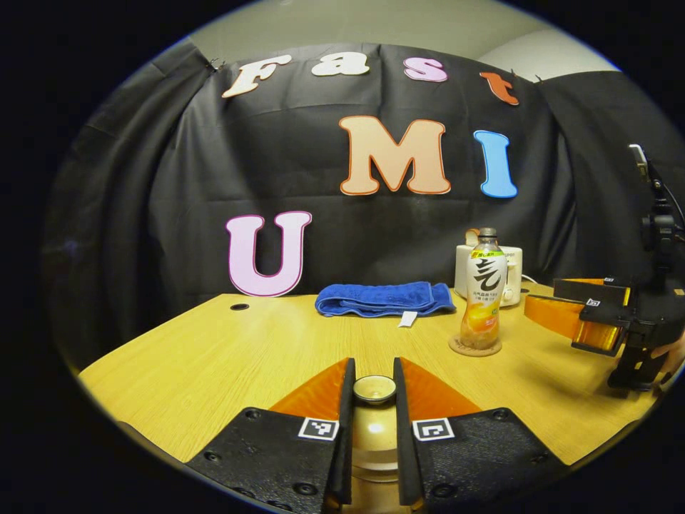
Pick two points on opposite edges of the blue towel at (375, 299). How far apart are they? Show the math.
Real span ≈ 32.3 cm
Endpoints: (315, 302), (451, 297)
Span in pixels = sqrt((451 - 315)^2 + (302 - 297)^2) = 136 px
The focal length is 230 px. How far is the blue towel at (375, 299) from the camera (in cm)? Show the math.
Depth = focal length * real span / span in pixels = 230 * 32.3 / 136 = 54.6 cm
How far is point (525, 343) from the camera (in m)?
0.28
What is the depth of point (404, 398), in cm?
10.0
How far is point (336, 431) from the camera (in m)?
0.06
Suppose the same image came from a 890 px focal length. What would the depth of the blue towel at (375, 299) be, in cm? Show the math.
Depth = focal length * real span / span in pixels = 890 * 32.3 / 136 = 211.4 cm
